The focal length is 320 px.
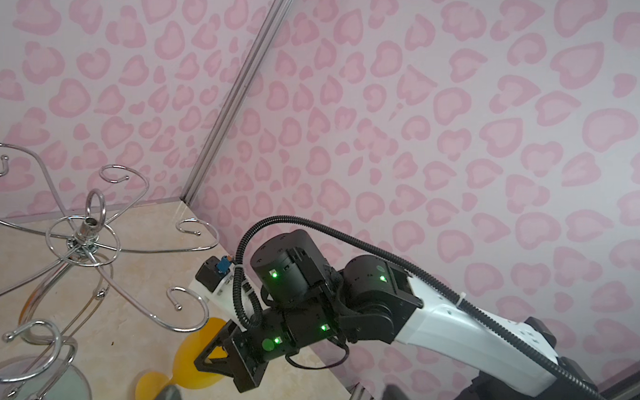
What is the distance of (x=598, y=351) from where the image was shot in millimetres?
660

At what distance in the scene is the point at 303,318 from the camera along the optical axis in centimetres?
35.2

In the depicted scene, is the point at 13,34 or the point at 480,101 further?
the point at 480,101

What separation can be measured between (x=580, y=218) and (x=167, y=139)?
0.908 m

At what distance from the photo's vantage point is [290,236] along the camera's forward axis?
1.143ft

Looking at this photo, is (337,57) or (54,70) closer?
(54,70)

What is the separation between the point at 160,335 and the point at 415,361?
0.592 m

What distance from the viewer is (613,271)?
648 mm

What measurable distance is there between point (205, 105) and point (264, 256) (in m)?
0.620

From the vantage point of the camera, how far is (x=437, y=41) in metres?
0.728

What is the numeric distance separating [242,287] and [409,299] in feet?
0.639

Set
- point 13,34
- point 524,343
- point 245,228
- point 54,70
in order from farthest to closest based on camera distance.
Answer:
point 245,228 → point 54,70 → point 13,34 → point 524,343

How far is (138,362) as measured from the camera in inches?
19.63

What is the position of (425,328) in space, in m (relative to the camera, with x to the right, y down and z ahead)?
(0.107, 0.127, 0.339)

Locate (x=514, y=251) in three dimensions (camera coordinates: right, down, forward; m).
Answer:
(0.391, 0.103, 0.702)

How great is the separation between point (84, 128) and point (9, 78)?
151mm

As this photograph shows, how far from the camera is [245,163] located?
918mm

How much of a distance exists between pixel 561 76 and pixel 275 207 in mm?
659

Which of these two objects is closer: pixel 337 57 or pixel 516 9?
pixel 516 9

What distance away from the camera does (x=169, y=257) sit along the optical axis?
0.728 m

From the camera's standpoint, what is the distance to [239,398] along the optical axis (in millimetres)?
574

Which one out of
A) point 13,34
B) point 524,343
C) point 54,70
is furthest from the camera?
point 54,70

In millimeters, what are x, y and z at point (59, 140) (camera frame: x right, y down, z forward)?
(-508, -108, 561)
